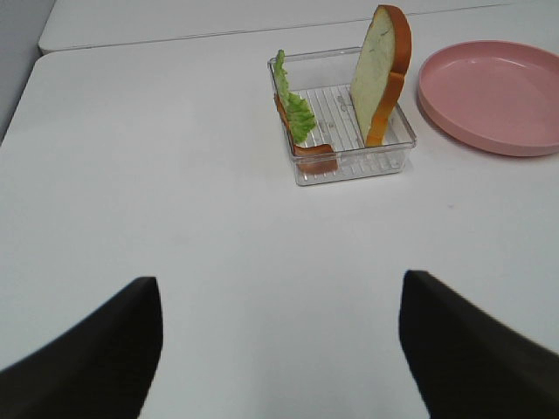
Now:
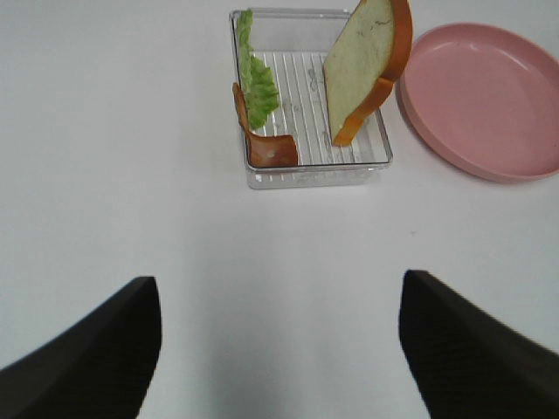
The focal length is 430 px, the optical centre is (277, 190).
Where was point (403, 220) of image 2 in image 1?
[439, 196]
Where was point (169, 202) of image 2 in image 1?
[232, 201]
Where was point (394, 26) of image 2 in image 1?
[394, 29]
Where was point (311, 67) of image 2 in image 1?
[339, 95]
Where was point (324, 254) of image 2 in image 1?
[370, 228]
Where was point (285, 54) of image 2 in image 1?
[316, 90]
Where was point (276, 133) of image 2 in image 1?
[316, 144]
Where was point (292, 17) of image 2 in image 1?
[317, 57]
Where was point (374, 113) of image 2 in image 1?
[394, 109]
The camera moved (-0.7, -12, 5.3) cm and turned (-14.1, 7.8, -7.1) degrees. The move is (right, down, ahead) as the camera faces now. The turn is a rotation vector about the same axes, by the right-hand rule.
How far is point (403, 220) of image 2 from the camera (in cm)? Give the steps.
Match in image 1: (439, 196)
Lens distortion: small
With the camera's turn undone = (439, 196) rotated by (14.1, -7.8, 7.1) degrees = (382, 107)
Shift in y = 107 - 220 = -113 px
Pixels from centre = 107 - 190 = -83 px
Depth = (focal length · move down - pixels from centre · move ahead) / shift = (430 · (-12) - (-83) · 5.3) / (-113) = (-5160 - (-439.9)) / (-113) = -4720.1 / (-113) = 41.8 cm
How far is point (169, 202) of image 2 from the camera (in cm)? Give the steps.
Match in image 1: (232, 201)
Lens distortion: small
With the camera's turn undone = (232, 201) rotated by (14.1, -7.8, 7.1) degrees = (175, 83)
Shift in y = 83 - 202 = -119 px
Pixels from centre = 83 - 190 = -107 px
Depth = (focal length · move down - pixels from centre · move ahead) / shift = (430 · (-12) - (-107) · 5.3) / (-119) = (-5160 - (-567.1)) / (-119) = -4592.9 / (-119) = 38.6 cm
